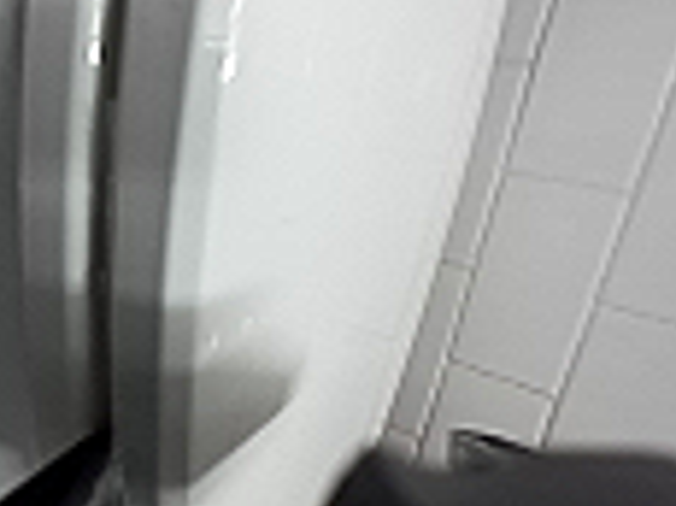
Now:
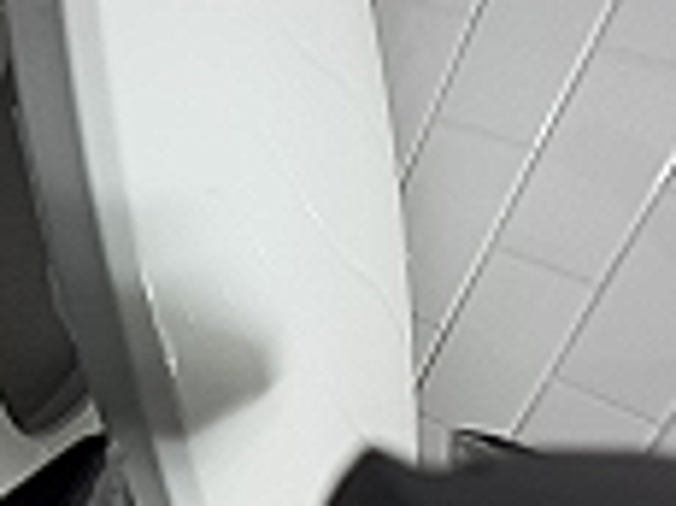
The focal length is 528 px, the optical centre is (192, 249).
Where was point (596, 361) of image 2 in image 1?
out of view
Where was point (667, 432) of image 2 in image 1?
out of view
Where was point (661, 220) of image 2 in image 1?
out of view
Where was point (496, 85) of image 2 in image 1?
out of view
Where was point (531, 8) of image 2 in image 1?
out of view
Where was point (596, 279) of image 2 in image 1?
out of view
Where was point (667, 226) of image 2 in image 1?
out of view
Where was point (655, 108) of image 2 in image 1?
out of view
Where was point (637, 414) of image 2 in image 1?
out of view
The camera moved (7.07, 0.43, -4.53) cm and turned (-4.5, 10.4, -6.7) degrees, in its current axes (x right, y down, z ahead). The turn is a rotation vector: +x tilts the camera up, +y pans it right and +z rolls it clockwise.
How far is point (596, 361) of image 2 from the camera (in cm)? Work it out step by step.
Same point in image 1: out of view, so can't triangulate
Depth by eye ≈ 41.9 cm
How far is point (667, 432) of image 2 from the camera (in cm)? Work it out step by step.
Same point in image 1: out of view, so can't triangulate
Depth by eye ≈ 39.5 cm
